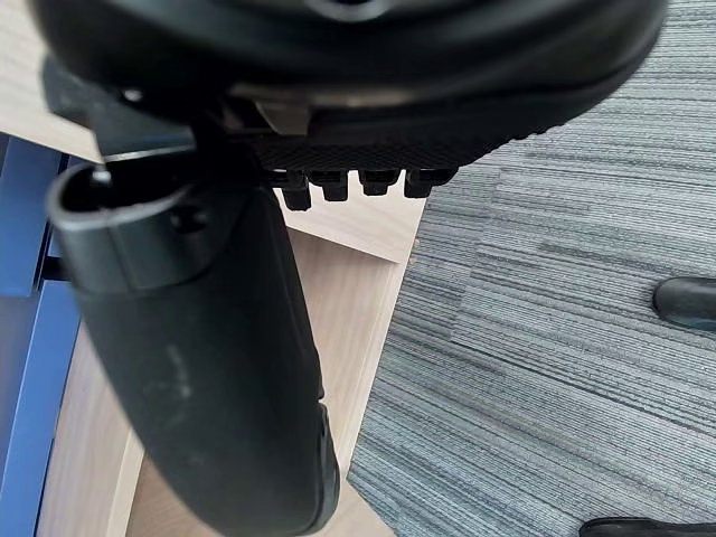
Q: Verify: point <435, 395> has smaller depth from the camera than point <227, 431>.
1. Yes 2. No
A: 2. No
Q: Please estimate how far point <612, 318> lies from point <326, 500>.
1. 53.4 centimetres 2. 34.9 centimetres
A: 1. 53.4 centimetres
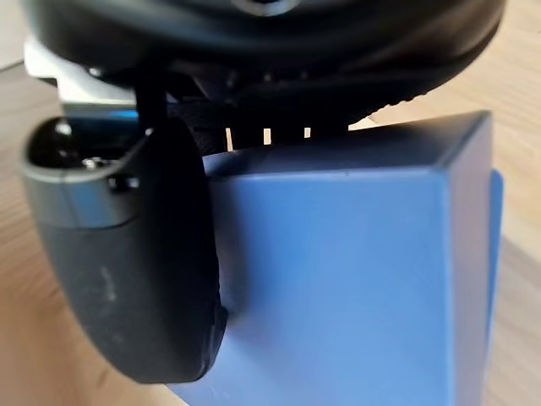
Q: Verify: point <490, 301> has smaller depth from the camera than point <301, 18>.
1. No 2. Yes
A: 1. No
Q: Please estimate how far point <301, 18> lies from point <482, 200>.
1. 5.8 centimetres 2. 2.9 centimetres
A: 1. 5.8 centimetres
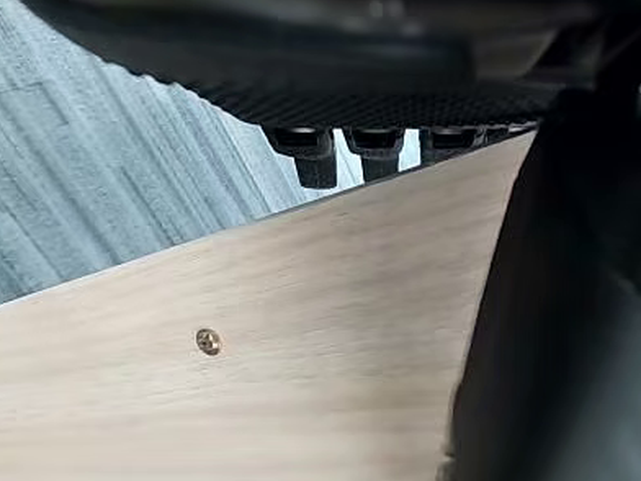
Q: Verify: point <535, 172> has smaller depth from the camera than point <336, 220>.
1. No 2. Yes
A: 2. Yes
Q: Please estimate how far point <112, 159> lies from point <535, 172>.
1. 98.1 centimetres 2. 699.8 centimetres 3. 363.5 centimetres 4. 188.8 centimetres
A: 1. 98.1 centimetres
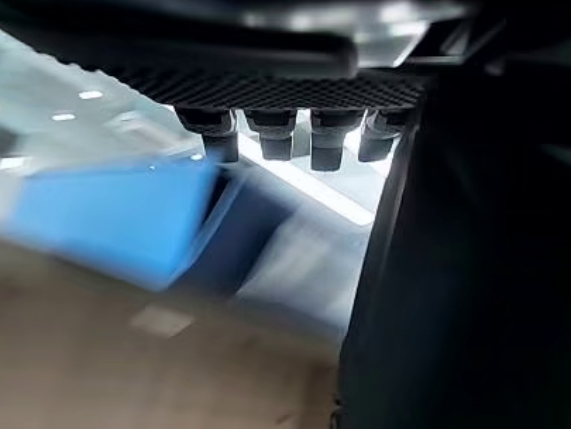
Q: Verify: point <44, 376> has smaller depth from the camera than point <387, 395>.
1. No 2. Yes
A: 1. No
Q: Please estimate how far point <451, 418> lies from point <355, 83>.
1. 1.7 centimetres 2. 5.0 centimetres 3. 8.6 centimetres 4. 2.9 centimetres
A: 2. 5.0 centimetres
